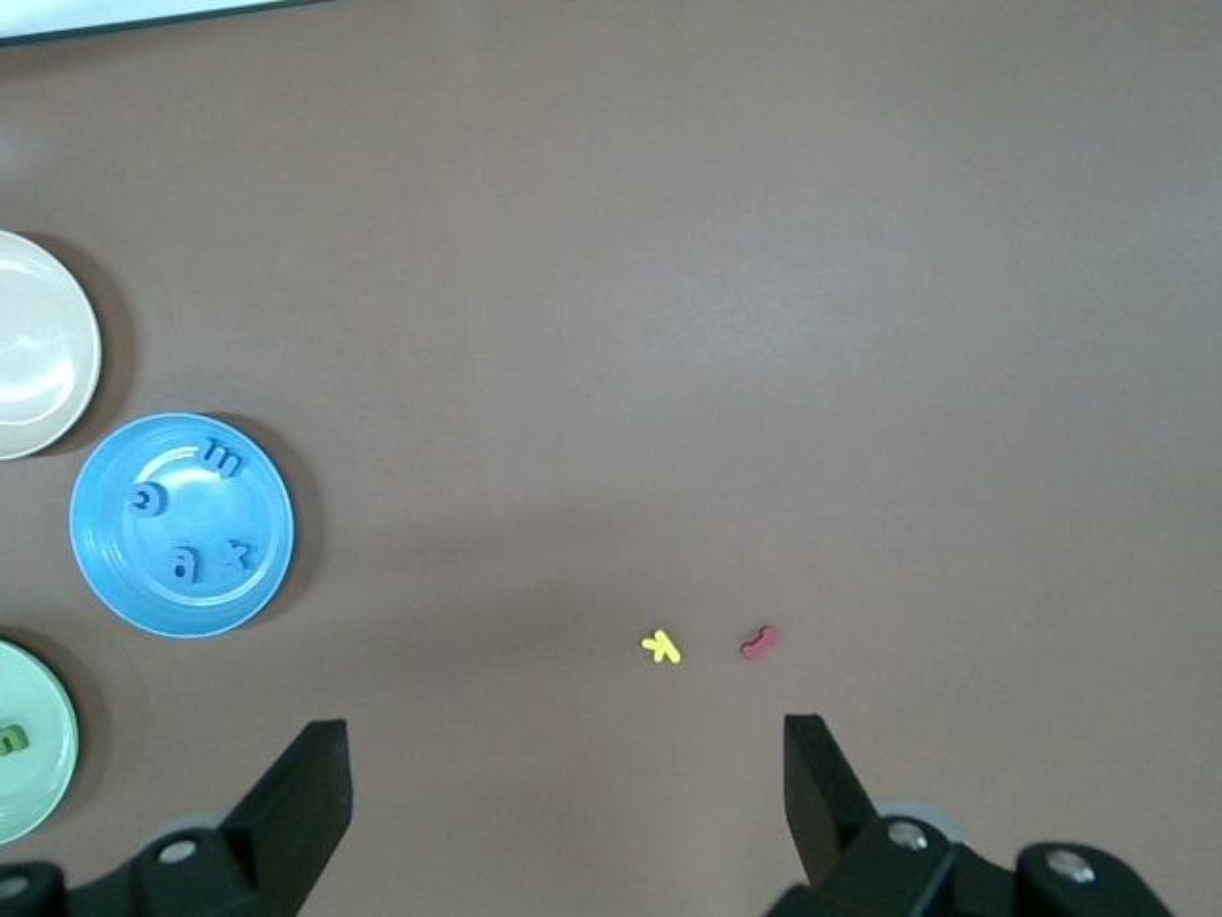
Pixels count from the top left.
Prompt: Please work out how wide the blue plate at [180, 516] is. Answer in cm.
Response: 19.6cm.

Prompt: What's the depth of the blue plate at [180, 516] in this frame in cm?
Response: 65.5cm.

